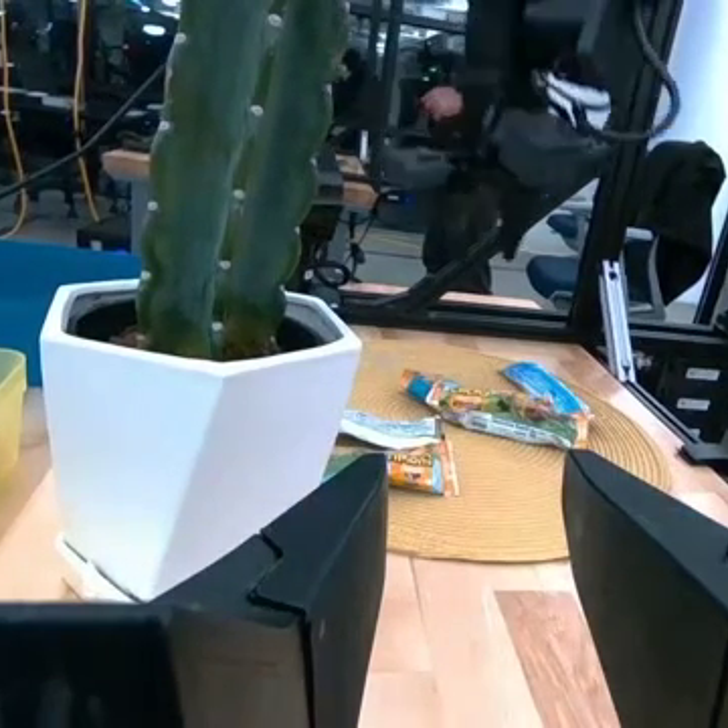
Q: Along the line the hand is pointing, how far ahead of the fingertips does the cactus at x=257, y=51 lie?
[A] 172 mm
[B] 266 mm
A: [A]
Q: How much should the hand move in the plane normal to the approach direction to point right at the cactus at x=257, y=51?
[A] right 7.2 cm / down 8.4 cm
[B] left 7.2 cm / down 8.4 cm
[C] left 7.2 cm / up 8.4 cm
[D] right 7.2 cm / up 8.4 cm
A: [C]
